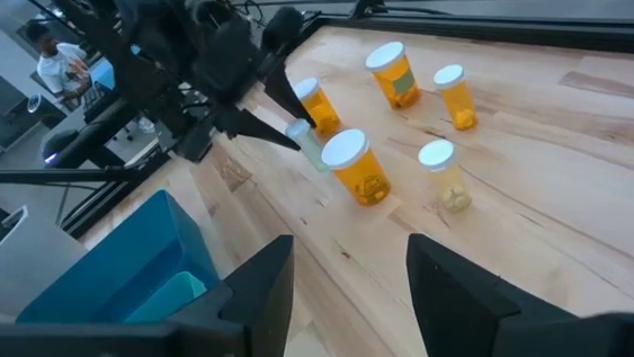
In this picture, how far from the camera is the spot at pixel column 207, row 34 (millimeters)? Roughly is fine.
344
How far does the camera sit from the spot at pixel column 393, row 185 (millimeters)? Roughly is fine.
368
More than 200 millimetres between the camera and the spot at pixel column 525, row 88?
Yes
For my depth test, please say which of the spot at pixel column 353, row 79 and the spot at pixel column 260, row 262 is the farther object.
spot at pixel column 353, row 79
Can you measure the spot at pixel column 603, row 2 to the spot at pixel column 353, row 79 (millimeters)? Roughly is fine.
1925
What's the depth to the spot at pixel column 603, row 2 (millimeters)? Roughly is fine.
1784
Give me the direct distance from the spot at pixel column 127, row 168 to the spot at pixel column 260, row 262. (in millimeters) Roughly is fine.
777
How far does the camera sit from the spot at pixel column 127, row 168 (millimeters)? Roughly is fine.
760
